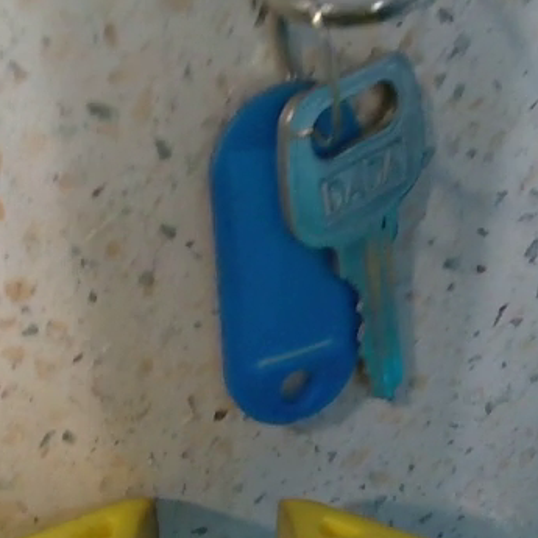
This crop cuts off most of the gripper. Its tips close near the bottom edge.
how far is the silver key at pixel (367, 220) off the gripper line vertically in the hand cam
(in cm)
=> Jog 4.6 cm up.
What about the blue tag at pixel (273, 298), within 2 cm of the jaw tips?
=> no
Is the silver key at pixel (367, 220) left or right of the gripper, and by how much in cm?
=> 2.0 cm right, more or less.
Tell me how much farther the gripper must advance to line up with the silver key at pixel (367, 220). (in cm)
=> 0.9 cm in the pointing direction.
